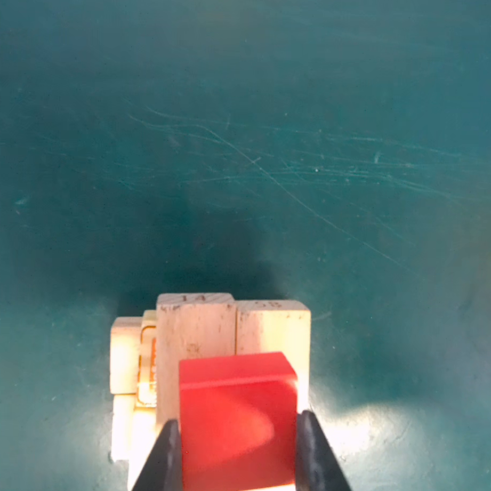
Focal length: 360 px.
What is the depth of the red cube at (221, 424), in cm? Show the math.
Real size ≈ 2.9 cm
Opposite edges: (180, 427), (295, 421)
Apparent size = √((295 − 180)² + (427 − 421)²) = 115 px
Distance = focal length × real size / apparent size = 360 × 2.9 / 115 = 9.1 cm
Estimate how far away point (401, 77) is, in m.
0.159
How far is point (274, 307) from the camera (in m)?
0.117
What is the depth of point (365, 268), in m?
0.162
